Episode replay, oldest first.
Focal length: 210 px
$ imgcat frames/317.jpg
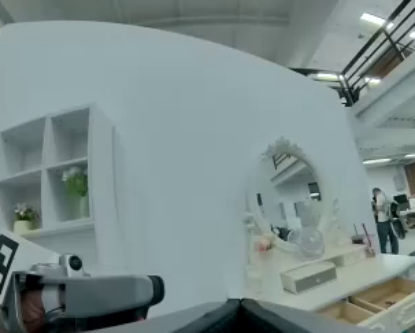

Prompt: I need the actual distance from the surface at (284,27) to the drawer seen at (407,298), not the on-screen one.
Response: ~5.59 m

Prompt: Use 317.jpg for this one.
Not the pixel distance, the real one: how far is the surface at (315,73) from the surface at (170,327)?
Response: ~4.64 m

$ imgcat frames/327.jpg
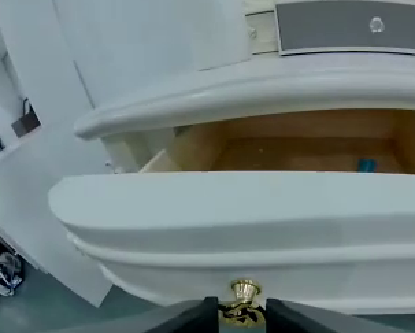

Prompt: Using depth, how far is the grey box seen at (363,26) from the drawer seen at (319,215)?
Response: ~0.26 m

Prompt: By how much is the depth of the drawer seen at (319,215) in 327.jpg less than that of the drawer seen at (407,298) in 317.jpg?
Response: 0.36 m

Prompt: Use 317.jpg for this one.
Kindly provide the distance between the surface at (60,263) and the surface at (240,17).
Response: ~5.51 m

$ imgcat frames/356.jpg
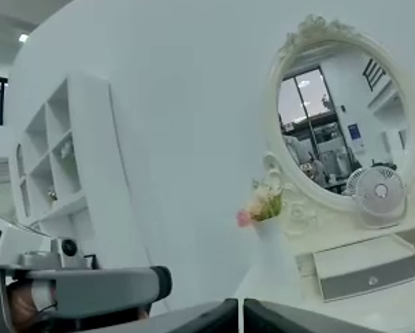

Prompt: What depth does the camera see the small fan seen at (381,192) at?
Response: ~0.47 m

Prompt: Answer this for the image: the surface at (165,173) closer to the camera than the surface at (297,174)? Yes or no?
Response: no

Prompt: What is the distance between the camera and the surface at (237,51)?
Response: ~0.80 m

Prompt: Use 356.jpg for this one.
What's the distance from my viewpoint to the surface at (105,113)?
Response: ~1.13 m

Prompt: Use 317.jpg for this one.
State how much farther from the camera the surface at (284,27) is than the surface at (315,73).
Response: ~0.69 m

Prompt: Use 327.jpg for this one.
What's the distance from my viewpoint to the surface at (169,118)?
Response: ~0.20 m

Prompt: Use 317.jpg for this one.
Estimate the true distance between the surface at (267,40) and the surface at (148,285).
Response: ~5.81 m

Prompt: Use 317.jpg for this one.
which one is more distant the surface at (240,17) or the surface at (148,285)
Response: the surface at (240,17)

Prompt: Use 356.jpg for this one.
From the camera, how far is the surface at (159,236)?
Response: ~0.99 m

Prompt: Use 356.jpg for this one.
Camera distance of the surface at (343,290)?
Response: ~0.36 m

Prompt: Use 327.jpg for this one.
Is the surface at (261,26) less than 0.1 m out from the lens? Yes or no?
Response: no

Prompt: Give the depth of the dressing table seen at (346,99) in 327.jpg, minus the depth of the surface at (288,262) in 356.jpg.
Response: -0.30 m

